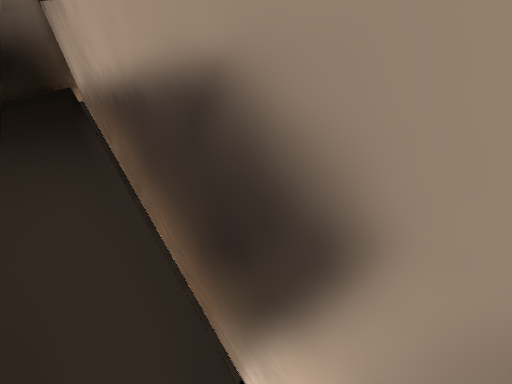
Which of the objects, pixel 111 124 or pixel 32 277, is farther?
pixel 32 277

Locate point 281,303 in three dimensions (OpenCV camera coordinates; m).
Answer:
(0.016, 0.070, 0.155)

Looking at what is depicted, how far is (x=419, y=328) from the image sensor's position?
7.2 cm

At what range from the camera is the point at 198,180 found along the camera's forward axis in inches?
7.17

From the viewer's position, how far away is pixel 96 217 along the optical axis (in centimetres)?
60.6

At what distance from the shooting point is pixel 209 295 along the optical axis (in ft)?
1.376

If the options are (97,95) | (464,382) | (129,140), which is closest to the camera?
(464,382)

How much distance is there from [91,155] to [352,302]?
30.31 inches

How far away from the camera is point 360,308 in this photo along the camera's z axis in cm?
9.0

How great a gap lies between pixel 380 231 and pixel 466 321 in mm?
27

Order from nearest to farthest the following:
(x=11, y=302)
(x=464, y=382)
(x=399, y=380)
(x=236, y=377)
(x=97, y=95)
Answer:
(x=464, y=382), (x=399, y=380), (x=97, y=95), (x=11, y=302), (x=236, y=377)

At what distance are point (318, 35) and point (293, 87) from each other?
0.015 meters

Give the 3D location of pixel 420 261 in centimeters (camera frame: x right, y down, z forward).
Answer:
(4.1, 1.7, 6.2)

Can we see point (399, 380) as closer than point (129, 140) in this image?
Yes

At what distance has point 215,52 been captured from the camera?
0.306 ft

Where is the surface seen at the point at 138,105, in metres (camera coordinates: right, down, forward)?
(-0.111, -0.081, 0.231)

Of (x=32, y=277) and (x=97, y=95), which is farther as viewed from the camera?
(x=32, y=277)

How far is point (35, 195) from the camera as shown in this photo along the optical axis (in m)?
0.592

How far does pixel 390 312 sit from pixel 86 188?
73.2cm

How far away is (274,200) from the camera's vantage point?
0.106m

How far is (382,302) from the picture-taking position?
0.079 metres

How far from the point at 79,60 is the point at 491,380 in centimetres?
61.1

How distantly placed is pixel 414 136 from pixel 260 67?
5.0 cm
